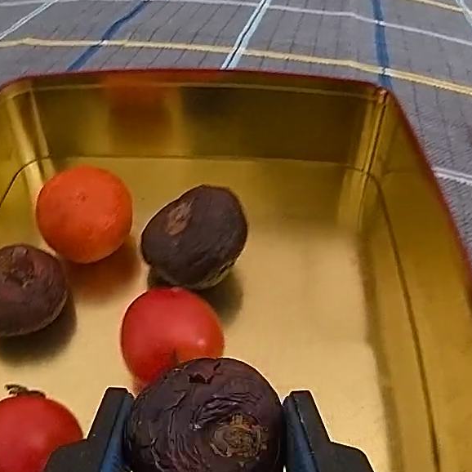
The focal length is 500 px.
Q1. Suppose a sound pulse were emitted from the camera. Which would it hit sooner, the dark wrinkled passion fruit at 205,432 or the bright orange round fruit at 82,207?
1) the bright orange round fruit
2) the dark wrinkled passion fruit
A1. 2

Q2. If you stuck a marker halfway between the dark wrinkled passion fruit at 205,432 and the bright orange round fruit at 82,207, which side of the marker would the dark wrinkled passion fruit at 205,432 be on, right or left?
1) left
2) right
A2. 2

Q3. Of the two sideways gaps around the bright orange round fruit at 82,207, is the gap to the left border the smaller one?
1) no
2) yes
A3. 2

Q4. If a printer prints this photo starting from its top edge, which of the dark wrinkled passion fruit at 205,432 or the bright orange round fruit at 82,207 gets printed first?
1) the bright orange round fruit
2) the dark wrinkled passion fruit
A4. 1

